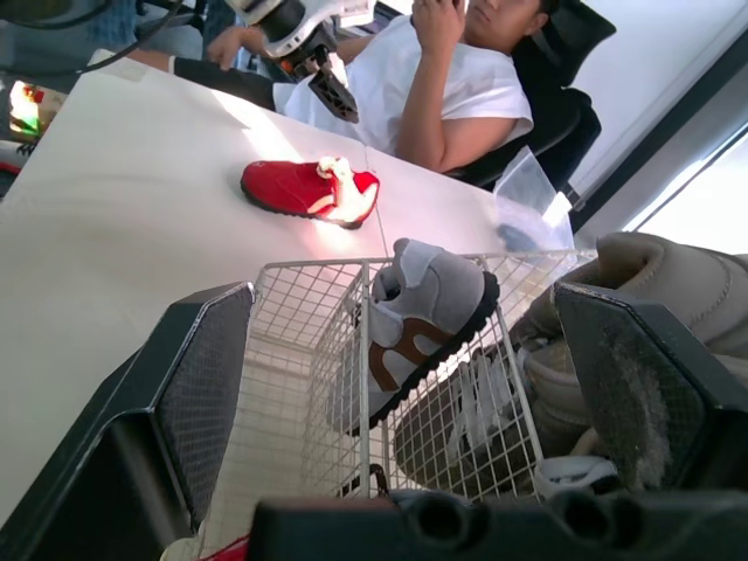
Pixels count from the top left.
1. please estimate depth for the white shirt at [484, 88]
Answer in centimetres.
94.4cm
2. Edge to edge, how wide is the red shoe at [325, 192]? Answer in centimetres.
6.5cm
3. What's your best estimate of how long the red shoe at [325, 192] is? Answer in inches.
6.0in
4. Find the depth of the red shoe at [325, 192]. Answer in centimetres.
51.0cm
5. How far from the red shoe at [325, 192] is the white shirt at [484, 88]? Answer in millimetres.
601mm
